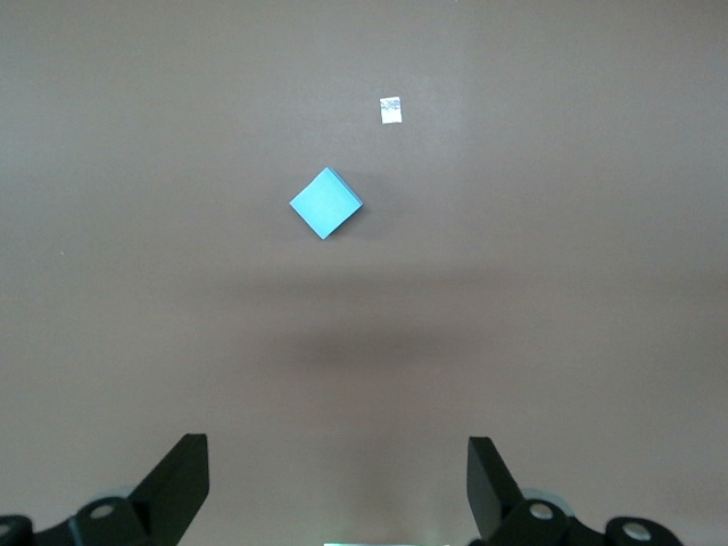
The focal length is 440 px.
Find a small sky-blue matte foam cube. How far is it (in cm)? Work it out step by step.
Position in the image: (327, 201)
Edge pixels: (306, 222), (345, 184)
Size in pixels = √((345 − 306)² + (222 − 184)²) = 54 px
Physical size ≈ 6.4 cm
Depth = focal length × physical size ÷ size in pixels = 440 × 6.4 ÷ 54 = 52.1 cm
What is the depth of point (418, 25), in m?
0.524
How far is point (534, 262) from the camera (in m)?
0.586
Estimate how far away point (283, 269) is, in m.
0.594
